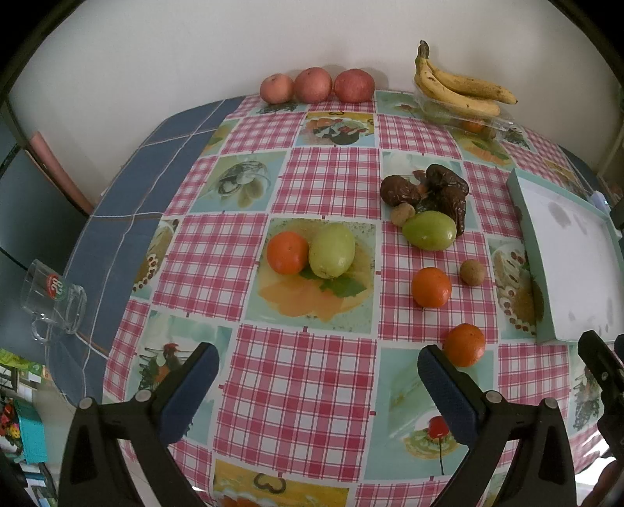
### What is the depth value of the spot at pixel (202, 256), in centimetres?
24.6 centimetres

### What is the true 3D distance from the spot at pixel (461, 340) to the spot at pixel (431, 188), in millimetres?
175 millimetres

